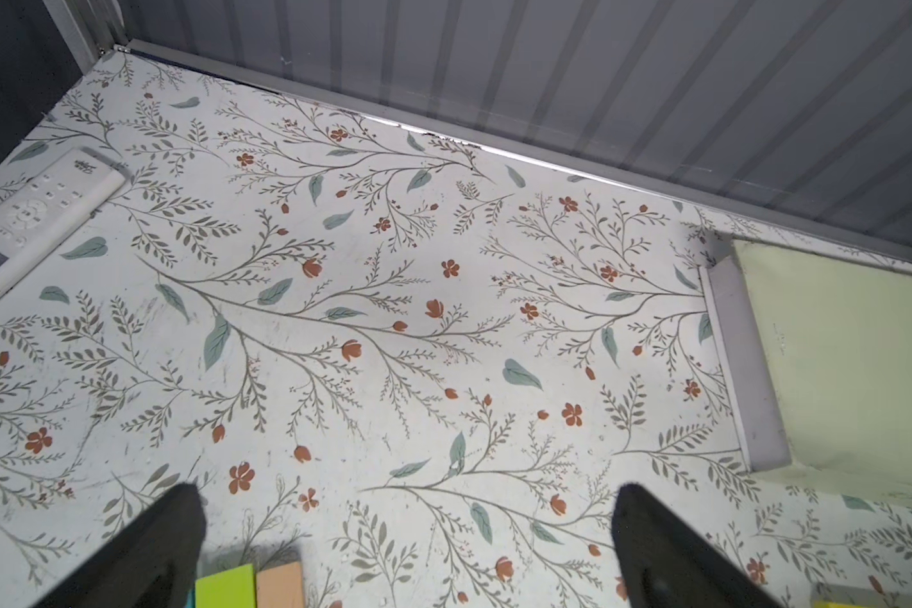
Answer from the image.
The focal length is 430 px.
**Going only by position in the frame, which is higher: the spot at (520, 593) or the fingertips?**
the fingertips

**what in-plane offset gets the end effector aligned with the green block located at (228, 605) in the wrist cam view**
96 mm to the left and 172 mm down

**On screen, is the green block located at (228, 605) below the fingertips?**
yes

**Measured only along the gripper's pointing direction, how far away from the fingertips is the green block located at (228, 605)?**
66 mm

